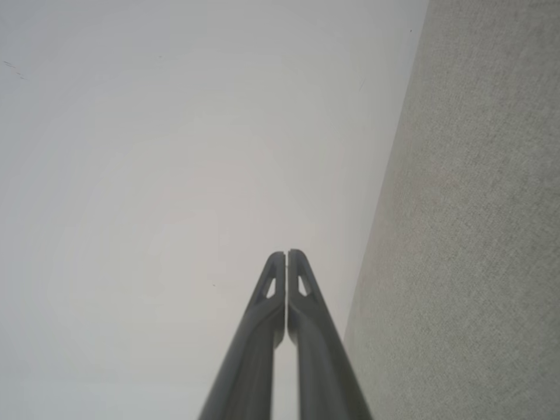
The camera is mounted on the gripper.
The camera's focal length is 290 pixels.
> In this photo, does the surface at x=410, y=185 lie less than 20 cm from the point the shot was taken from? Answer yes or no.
no
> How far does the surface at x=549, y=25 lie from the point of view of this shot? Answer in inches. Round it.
approximately 6 in
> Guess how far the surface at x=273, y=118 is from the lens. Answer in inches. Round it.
approximately 19 in
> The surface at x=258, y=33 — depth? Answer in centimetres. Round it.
approximately 42 cm
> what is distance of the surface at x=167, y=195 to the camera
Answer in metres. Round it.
approximately 0.52 m
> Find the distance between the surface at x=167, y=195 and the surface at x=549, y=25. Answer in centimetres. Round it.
approximately 51 cm
